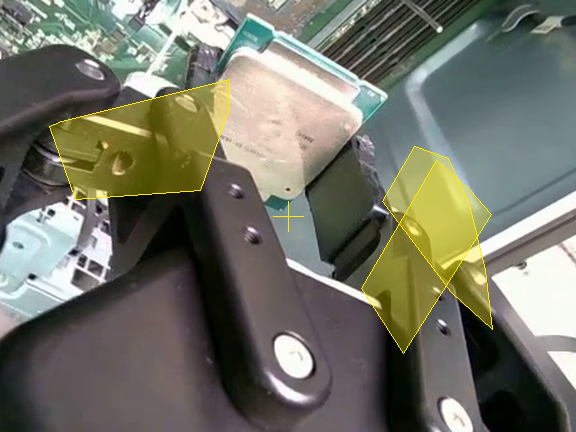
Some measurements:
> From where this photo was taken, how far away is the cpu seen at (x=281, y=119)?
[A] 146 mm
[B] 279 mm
A
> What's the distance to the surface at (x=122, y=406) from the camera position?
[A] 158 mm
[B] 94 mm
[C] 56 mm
C
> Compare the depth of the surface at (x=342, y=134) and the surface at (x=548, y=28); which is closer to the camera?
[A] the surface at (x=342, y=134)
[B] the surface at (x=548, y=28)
A
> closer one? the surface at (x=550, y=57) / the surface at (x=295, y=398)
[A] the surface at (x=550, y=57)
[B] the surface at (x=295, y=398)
B
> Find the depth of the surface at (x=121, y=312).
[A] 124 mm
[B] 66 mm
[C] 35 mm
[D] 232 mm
B
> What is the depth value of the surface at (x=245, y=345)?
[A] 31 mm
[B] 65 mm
B
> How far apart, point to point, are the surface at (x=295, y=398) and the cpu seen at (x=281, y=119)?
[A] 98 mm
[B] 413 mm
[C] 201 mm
A
